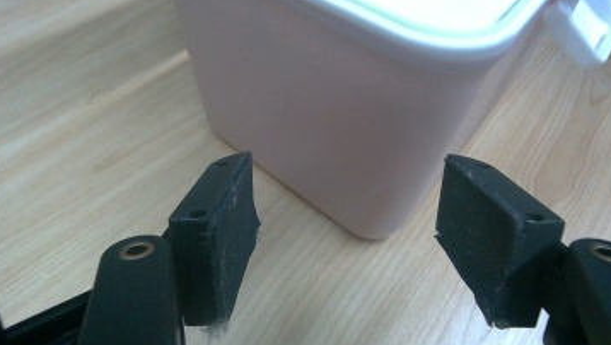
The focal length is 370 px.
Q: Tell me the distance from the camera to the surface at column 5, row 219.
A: Around 208 mm.
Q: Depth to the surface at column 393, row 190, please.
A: Somewhere near 168 mm.
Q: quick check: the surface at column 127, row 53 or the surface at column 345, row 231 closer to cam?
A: The surface at column 345, row 231, I think.
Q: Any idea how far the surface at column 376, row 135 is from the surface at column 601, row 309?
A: Straight line: 98 mm.
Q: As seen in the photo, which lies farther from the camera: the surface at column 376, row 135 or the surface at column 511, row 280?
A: The farther one is the surface at column 376, row 135.
